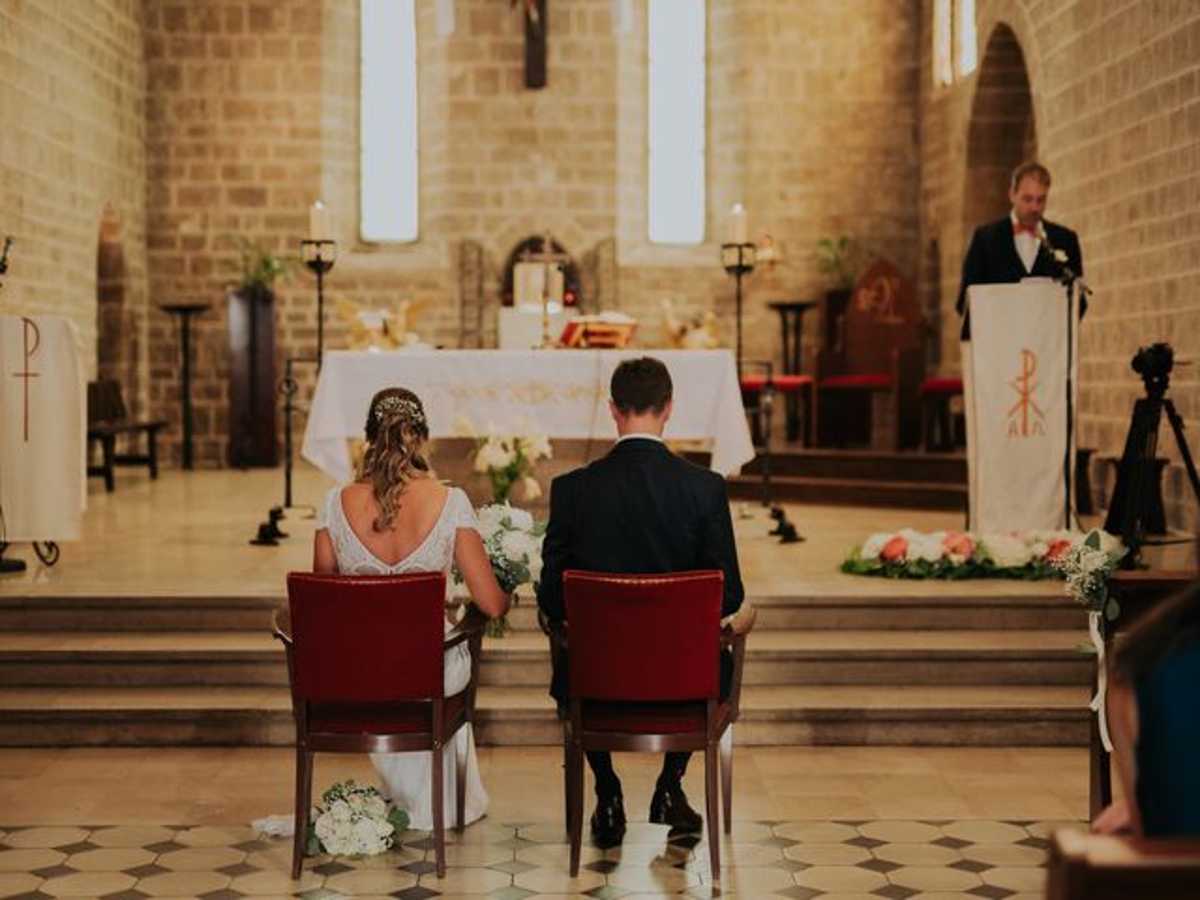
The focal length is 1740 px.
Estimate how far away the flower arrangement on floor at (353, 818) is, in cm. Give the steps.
Edge pixels: (311, 820), (408, 820)
Physical span ≈ 26.9 cm
Span in the image = 408 - 311 = 97 px
Distance from the camera = focal length × physical span / span in the image = 1740 × 26.9 / 97 = 482.5 cm
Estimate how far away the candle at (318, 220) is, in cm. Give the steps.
Edge pixels: (319, 200), (319, 241)
Physical span ≈ 22.0 cm
Span in the image = 241 - 200 = 41 px
Distance from the camera = focal length × physical span / span in the image = 1740 × 22.0 / 41 = 933.7 cm
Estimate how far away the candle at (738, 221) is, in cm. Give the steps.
Edge pixels: (737, 202), (737, 245)
Physical span ≈ 24.1 cm
Span in the image = 245 - 202 = 43 px
Distance from the camera = focal length × physical span / span in the image = 1740 × 24.1 / 43 = 975.2 cm
